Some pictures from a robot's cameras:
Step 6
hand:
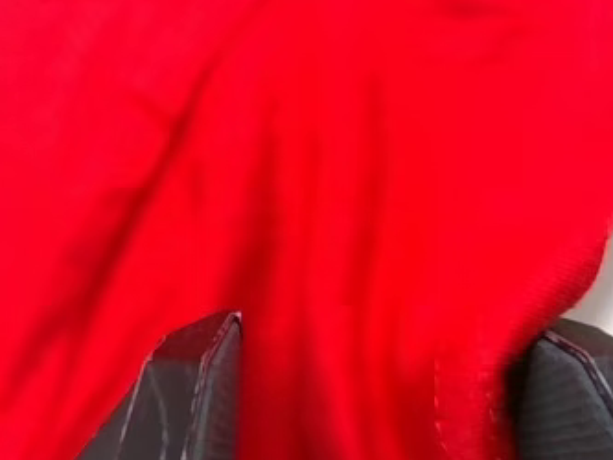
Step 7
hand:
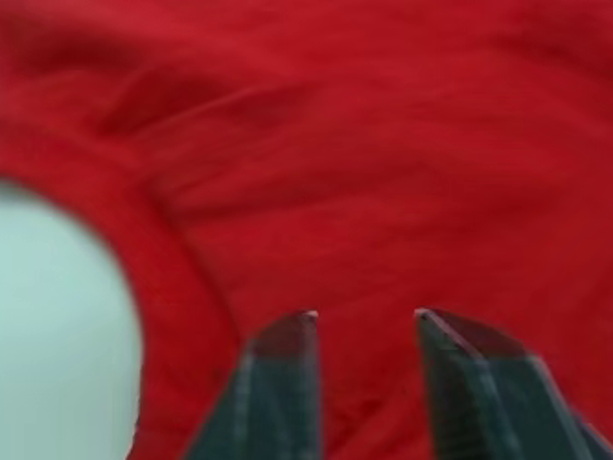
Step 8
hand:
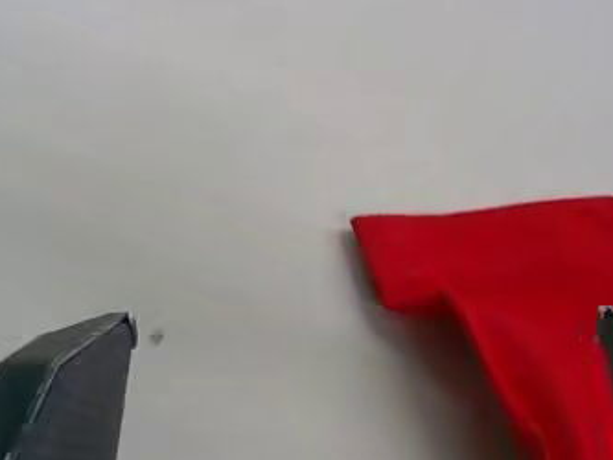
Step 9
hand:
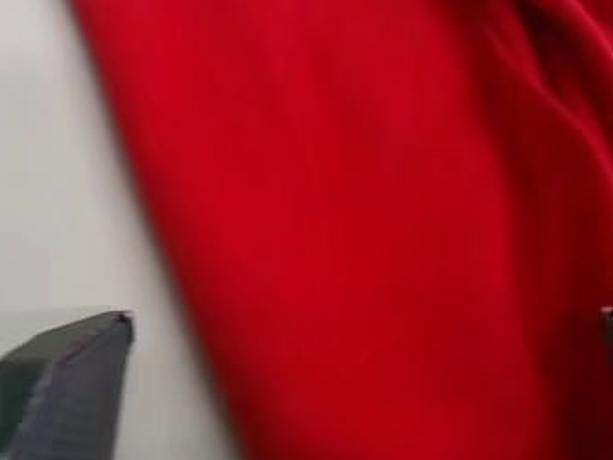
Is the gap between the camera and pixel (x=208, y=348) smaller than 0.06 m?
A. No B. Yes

A. No

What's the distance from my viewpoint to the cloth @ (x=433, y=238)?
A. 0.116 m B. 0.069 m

A. 0.116 m

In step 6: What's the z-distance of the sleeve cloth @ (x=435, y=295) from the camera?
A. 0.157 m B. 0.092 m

B. 0.092 m

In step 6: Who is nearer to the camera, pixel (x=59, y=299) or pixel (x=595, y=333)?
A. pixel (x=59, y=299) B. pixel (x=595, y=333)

B. pixel (x=595, y=333)

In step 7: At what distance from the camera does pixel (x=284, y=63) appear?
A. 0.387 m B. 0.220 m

B. 0.220 m

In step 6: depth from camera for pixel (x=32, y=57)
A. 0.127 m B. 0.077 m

A. 0.127 m

